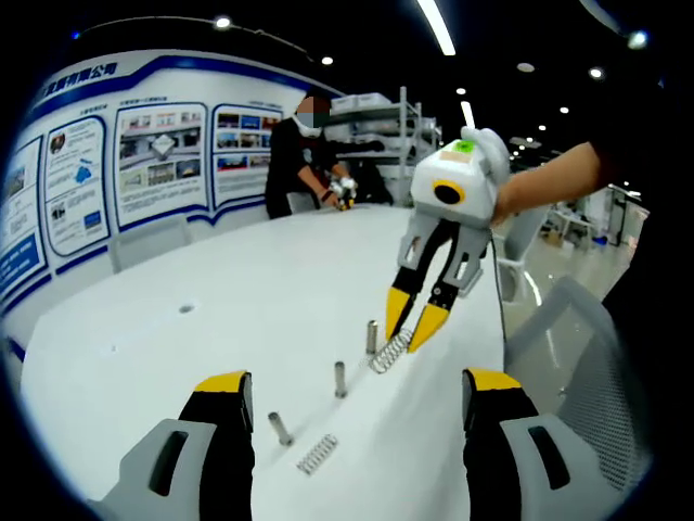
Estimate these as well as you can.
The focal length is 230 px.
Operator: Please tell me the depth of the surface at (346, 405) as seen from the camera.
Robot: about 24.7 centimeters
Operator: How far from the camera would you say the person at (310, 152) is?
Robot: about 141.0 centimeters
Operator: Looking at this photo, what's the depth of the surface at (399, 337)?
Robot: about 20.0 centimeters
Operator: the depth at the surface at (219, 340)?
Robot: about 33.9 centimeters
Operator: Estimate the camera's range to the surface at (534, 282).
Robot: about 182.9 centimeters
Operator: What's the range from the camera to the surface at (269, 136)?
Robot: about 225.4 centimeters
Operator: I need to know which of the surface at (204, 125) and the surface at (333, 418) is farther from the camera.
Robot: the surface at (204, 125)
